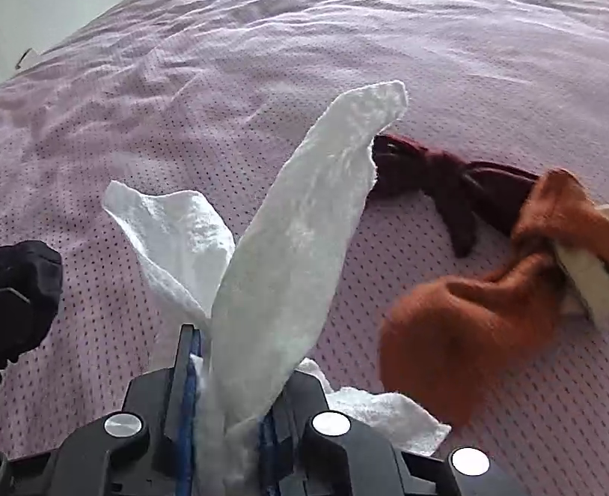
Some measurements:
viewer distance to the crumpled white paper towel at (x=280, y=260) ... 9.9 cm
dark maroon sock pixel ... (x=453, y=185)
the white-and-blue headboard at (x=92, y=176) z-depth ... Not in view
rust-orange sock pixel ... (x=467, y=327)
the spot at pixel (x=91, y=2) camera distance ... 140.8 cm
